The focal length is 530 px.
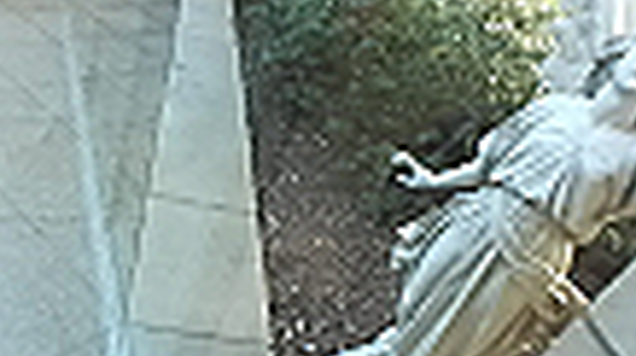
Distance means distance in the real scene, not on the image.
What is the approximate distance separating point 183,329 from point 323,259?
772mm

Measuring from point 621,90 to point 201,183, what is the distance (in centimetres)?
146.8

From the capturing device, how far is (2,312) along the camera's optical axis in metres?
1.04

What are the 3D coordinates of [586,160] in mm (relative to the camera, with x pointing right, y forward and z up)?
(470, 1006, 29)

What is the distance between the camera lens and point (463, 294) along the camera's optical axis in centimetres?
110.3

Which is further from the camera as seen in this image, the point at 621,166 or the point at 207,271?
the point at 207,271

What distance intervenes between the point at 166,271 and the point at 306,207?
85.7cm

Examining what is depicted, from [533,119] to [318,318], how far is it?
1087 mm

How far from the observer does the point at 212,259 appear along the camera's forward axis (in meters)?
1.79

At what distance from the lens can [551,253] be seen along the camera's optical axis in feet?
3.40

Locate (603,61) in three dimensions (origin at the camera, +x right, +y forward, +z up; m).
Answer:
(0.552, 1.122, 0.226)

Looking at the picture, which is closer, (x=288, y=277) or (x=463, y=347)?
(x=463, y=347)

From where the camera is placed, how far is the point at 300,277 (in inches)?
79.36

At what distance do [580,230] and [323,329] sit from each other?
1060 millimetres

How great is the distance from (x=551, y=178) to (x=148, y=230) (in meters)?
1.24

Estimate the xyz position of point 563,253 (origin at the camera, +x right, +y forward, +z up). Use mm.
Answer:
(453, 1046, -145)

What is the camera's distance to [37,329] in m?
1.08

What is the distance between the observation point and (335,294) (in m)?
2.03

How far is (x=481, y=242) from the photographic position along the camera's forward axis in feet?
3.53

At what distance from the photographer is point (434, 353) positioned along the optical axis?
3.760 ft
